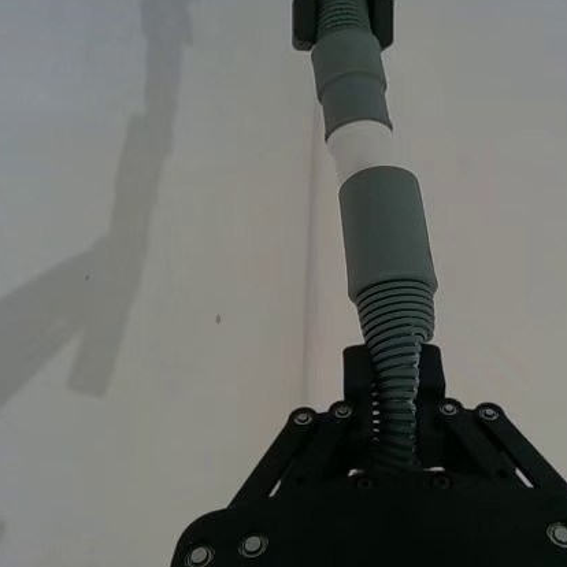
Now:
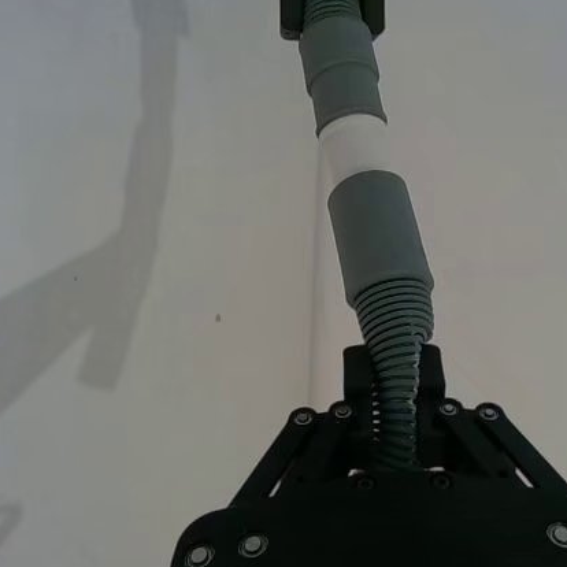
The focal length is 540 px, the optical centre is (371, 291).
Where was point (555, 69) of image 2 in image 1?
[544, 79]
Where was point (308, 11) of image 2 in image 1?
[321, 24]
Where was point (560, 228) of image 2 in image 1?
[550, 232]
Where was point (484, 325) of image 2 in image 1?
[476, 326]
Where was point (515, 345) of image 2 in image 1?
[507, 346]
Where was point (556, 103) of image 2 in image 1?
[545, 112]
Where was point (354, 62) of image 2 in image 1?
[366, 72]
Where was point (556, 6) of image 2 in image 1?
[545, 19]
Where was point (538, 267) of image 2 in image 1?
[529, 270]
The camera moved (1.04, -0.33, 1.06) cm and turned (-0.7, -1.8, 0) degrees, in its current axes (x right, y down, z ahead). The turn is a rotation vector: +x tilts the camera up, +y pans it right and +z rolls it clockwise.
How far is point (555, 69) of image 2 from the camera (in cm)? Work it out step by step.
In image 1: (544, 79)
Lens distortion: small
Corrected for the turn = (544, 79) rotated by (0.7, 1.8, 0) degrees = (564, 69)
Shift in x = 564 - 555 = 9 px, too small to triangulate
Depth by eye ≈ 44.3 cm
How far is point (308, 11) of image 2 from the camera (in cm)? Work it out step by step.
In image 1: (321, 24)
Lens distortion: small
Corrected for the turn = (321, 24) rotated by (0.7, 1.8, 0) degrees = (338, 16)
Shift in x = 338 - 308 = 30 px
Pixels from centre = 338 - 371 = -33 px
Depth = (focal length * move right - pixels from centre * move ahead) / shift = (540 * 1.04 - (-33) * 1.06) / 30 = (561.6 - (-34.98)) / 30 = 596.58 / 30 = 19.9 cm
